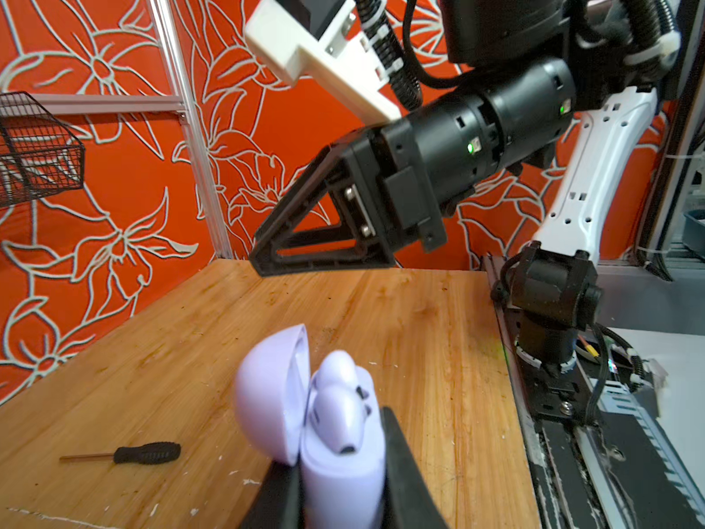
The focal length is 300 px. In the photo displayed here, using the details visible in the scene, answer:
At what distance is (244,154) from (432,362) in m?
0.660

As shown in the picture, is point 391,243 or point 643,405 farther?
point 643,405

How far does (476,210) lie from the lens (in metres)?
0.674

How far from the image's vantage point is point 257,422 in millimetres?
67

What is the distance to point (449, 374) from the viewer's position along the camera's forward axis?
16.31 inches

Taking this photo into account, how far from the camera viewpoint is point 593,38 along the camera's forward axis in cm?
17.4

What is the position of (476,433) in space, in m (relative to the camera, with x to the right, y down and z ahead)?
(0.136, 0.174, 0.340)

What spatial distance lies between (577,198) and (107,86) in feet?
2.725

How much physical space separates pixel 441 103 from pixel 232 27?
708 millimetres

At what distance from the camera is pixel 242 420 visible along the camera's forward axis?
70 mm

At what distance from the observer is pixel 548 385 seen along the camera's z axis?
0.368m

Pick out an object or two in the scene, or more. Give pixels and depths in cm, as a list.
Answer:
- lavender case [340, 489]: 6.3 cm

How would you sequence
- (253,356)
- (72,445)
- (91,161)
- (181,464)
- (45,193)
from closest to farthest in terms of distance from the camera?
(253,356) < (181,464) < (72,445) < (45,193) < (91,161)

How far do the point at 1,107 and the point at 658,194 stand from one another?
3.556 feet

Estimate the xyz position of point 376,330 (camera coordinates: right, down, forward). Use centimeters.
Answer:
(4.1, 10.3, 50.7)

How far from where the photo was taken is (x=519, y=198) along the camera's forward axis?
64.1 centimetres

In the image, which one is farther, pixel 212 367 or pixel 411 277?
pixel 411 277

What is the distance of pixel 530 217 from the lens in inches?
25.64
